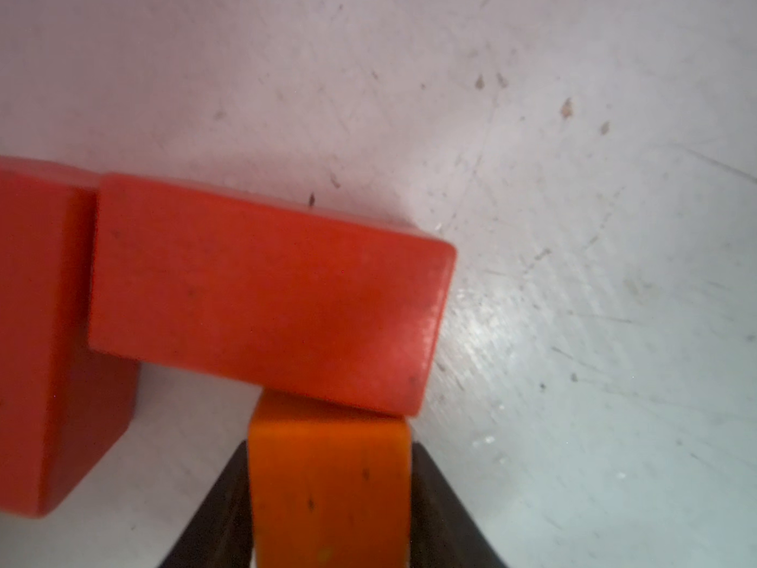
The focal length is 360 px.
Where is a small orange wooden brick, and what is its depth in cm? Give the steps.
Location: (330, 499)
Opposite edges: (250, 489), (410, 489)
Span in pixels = 410 - 250 = 160 px
Real span ≈ 2.9 cm
Distance = focal length × real span / span in pixels = 360 × 2.9 / 160 = 6.5 cm
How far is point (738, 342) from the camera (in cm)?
8.6
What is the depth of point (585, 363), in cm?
8.8
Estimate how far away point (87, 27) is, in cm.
8.0
